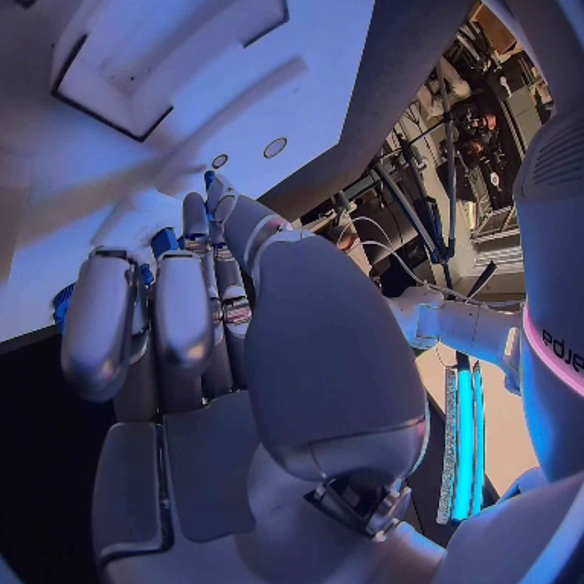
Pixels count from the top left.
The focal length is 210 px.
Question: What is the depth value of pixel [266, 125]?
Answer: In camera coordinates, pixel [266, 125] has a depth of 4.6 in.

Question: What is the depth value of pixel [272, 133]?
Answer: In camera coordinates, pixel [272, 133] has a depth of 5.1 in.

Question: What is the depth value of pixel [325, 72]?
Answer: In camera coordinates, pixel [325, 72] has a depth of 4.1 in.

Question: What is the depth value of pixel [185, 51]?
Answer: In camera coordinates, pixel [185, 51] has a depth of 1.5 in.

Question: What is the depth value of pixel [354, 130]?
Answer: In camera coordinates, pixel [354, 130] has a depth of 9.1 in.

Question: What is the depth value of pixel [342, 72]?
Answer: In camera coordinates, pixel [342, 72] has a depth of 4.4 in.

